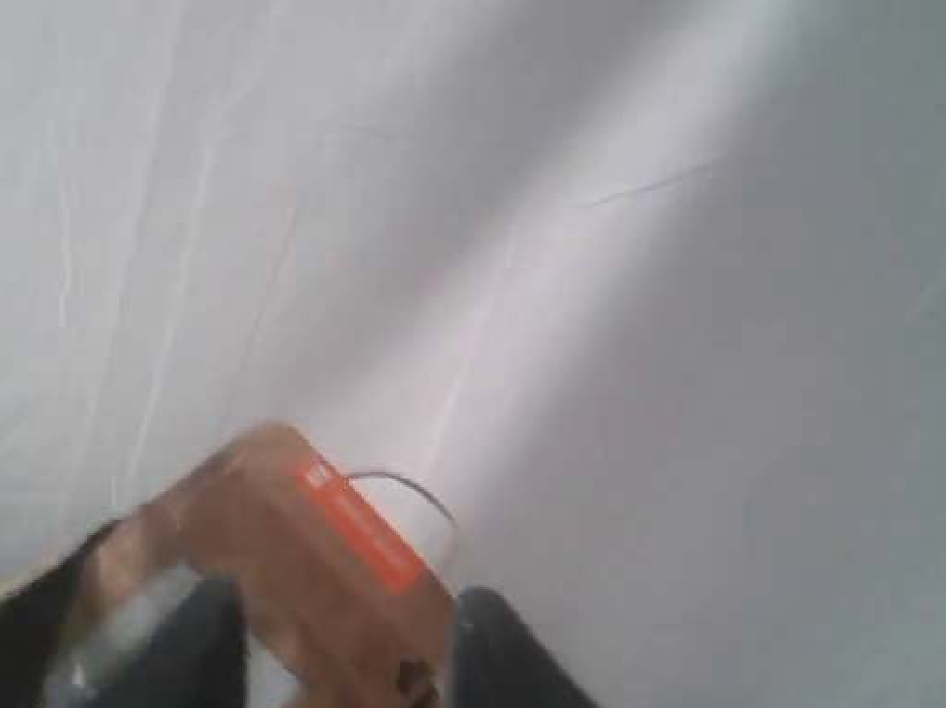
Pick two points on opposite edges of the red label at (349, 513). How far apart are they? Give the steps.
True size ≈ 6.1 cm
Edges: (304, 463), (413, 583)
Size in the image = √((413 − 304)² + (583 − 463)²) = 162 px
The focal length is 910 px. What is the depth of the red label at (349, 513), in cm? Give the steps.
Depth = focal length × true size / size in the image = 910 × 6.1 / 162 = 34.3 cm
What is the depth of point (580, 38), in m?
0.511
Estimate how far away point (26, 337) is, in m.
0.706
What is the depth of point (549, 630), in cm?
10.3
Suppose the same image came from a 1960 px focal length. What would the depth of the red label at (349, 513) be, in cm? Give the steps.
Depth = focal length × true size / size in the image = 1960 × 6.1 / 162 = 73.8 cm
